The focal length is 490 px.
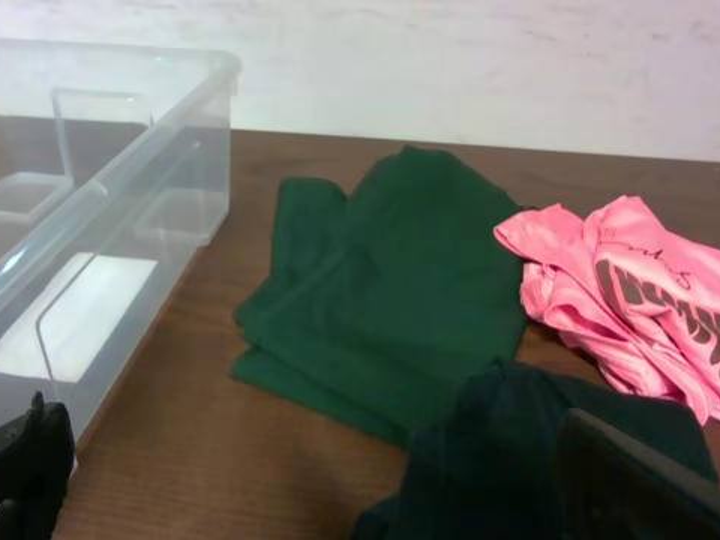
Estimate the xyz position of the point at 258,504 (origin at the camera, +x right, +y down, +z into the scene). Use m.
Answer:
(-0.051, 0.119, 0.242)

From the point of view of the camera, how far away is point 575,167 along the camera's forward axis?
582 millimetres

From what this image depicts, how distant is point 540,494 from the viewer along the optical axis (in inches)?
8.49

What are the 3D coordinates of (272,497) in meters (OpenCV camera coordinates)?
(-0.045, 0.116, 0.245)

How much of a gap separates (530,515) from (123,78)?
1.412 ft

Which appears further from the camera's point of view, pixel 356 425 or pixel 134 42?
pixel 134 42

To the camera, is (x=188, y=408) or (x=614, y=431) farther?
(x=188, y=408)

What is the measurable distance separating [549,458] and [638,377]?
11.1 centimetres

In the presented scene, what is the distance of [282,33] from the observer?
0.545 m

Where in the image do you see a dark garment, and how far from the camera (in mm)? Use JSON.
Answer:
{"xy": [512, 450], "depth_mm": 227}

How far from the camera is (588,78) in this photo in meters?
0.569

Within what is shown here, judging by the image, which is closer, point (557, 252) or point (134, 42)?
point (557, 252)

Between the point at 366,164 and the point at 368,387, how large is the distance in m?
0.331

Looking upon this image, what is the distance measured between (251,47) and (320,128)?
0.410 feet

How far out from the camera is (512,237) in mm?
377

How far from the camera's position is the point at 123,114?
42.1 cm

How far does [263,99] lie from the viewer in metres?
0.593

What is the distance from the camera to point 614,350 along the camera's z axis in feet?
1.009
